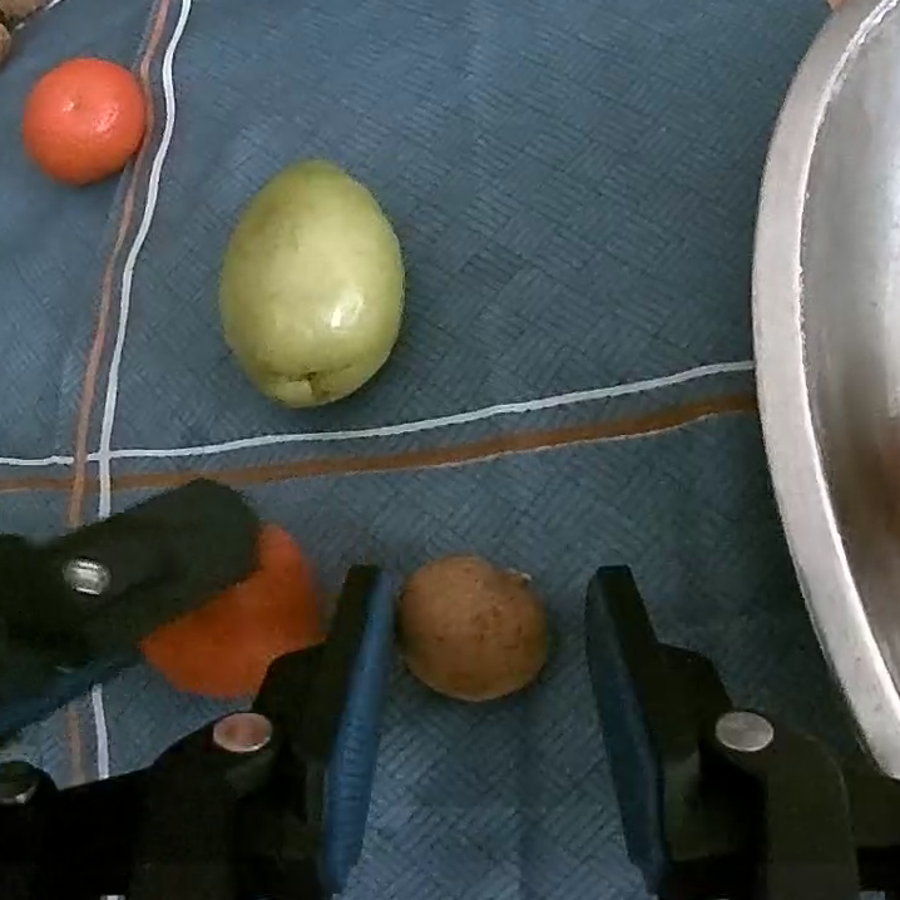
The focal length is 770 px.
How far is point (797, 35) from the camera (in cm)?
15.4
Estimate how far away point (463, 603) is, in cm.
11.7
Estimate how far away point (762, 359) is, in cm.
10.6
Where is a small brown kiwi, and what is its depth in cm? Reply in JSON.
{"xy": [468, 618], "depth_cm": 11.6}
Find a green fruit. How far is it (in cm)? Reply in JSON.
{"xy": [313, 257], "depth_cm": 13.6}
